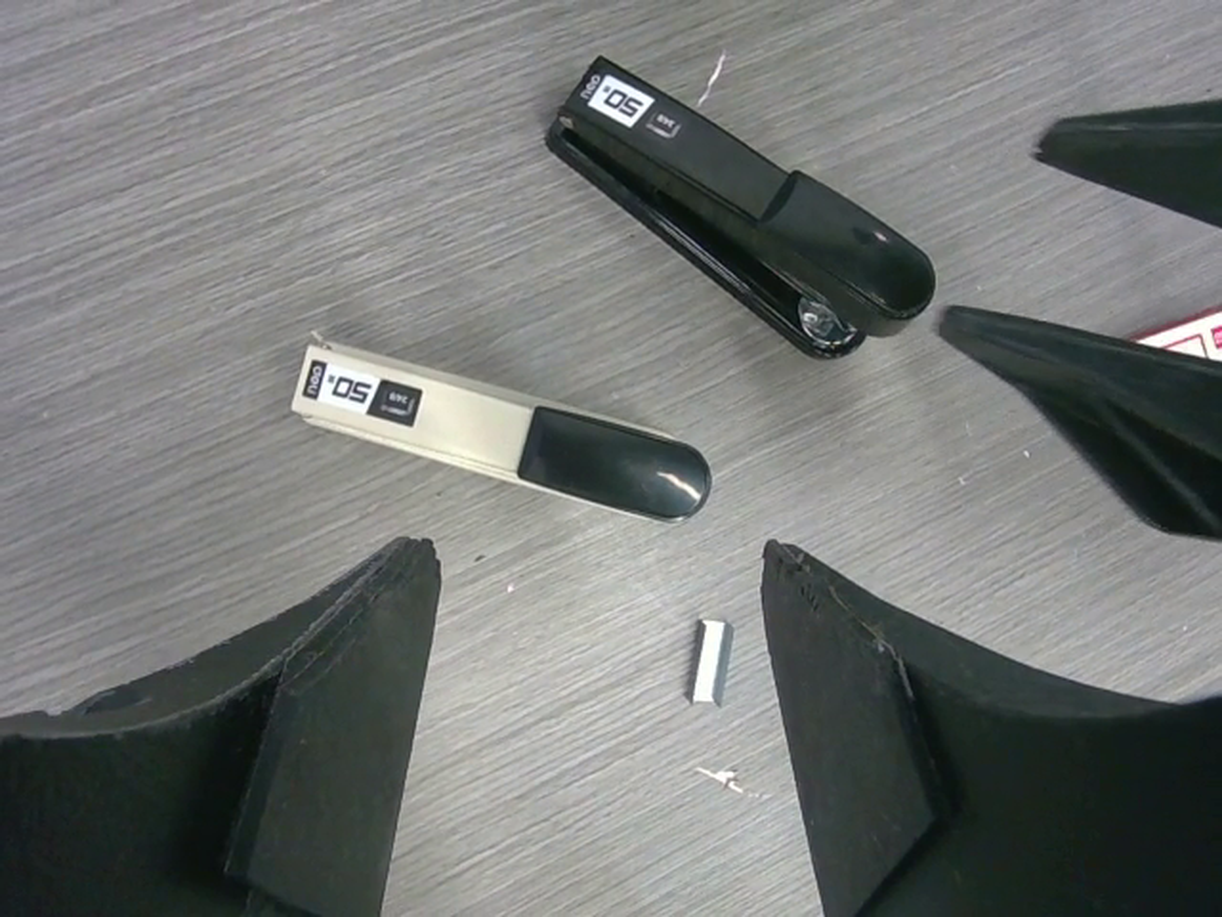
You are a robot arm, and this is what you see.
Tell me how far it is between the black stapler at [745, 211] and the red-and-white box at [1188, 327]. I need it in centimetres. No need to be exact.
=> 23
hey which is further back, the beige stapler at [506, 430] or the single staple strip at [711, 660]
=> single staple strip
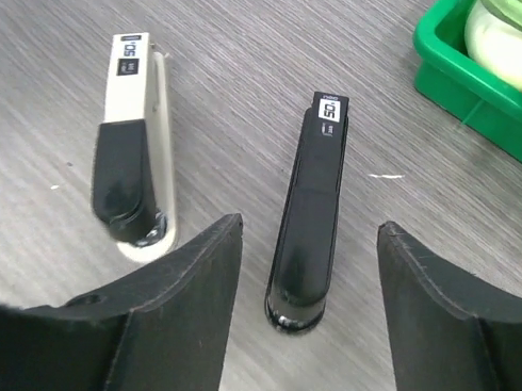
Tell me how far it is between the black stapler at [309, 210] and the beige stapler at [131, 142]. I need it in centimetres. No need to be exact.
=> 11
